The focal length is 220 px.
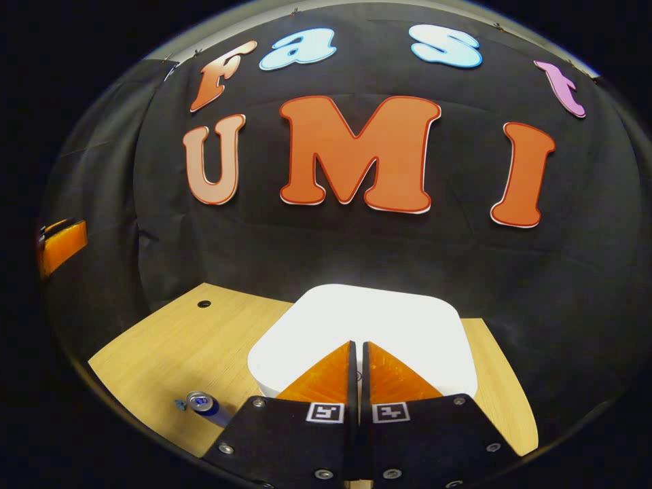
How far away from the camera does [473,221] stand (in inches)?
16.24

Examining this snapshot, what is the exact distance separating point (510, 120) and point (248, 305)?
100.0 cm

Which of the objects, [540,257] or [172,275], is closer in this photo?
[540,257]

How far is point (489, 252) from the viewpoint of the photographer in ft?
1.395

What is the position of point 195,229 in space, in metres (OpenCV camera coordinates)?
(-0.511, -0.069, 0.733)

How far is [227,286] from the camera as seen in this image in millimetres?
801

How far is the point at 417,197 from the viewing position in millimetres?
438

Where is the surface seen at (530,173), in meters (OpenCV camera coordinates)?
(0.458, -0.196, 0.305)

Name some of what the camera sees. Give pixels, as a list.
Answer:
- white garbage bin [368,319]
- small blue scrap [180,405]

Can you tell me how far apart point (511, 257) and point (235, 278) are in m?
0.893

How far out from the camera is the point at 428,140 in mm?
377

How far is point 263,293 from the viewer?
74.1 centimetres

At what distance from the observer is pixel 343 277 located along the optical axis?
23.56 inches

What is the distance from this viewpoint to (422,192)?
0.430m

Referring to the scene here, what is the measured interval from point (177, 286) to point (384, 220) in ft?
2.843

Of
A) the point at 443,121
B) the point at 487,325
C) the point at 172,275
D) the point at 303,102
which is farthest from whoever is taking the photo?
the point at 172,275

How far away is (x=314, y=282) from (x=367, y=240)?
0.739ft

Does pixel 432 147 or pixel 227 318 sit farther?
pixel 227 318
